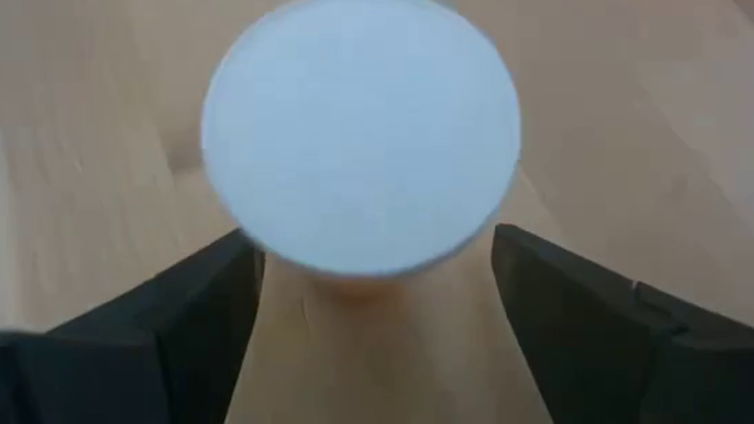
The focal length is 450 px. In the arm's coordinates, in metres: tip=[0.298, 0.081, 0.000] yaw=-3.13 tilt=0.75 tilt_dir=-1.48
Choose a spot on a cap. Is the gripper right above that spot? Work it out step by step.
Cap: at (362, 128)
Spot straight below the gripper: (384, 251)
Gap right in the picture ≈ -0.005 m
Gap up in the picture ≈ 0.009 m
Picture right, in the arm's axes = (cos(yaw), sin(yaw)) = (cos(-3.13), sin(-3.13)) = (-1.000, -0.012)
Picture up, in the arm's axes = (-sin(yaw), cos(yaw)) = (0.012, -1.000)
Move = gap right · picture right + gap up · picture up = -0.005 · (-1.000, -0.012) + 0.009 · (0.012, -1.000) = (0.005, -0.009) m
New position = tip + move = (0.298, 0.081) + (0.005, -0.009) = (0.303, 0.072) m
Distance to move = √(0.005² + (-0.009)²) = 0.010 m
Lined up (within 0.02 m)? 0.010 < 0.02, so yes
